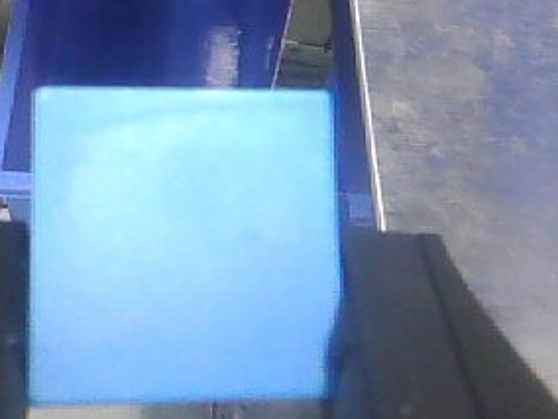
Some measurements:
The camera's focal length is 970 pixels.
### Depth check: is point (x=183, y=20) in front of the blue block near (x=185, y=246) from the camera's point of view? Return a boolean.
false

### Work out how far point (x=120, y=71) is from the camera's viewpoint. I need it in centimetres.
I'd estimate 107.2 centimetres.

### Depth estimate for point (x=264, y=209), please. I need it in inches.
Its depth is about 4.3 inches.

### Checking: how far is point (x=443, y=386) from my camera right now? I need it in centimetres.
Roughly 9.7 centimetres from the viewpoint.

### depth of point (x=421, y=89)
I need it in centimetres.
38.0 centimetres.

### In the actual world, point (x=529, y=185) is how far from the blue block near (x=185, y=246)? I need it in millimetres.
Just about 269 millimetres.

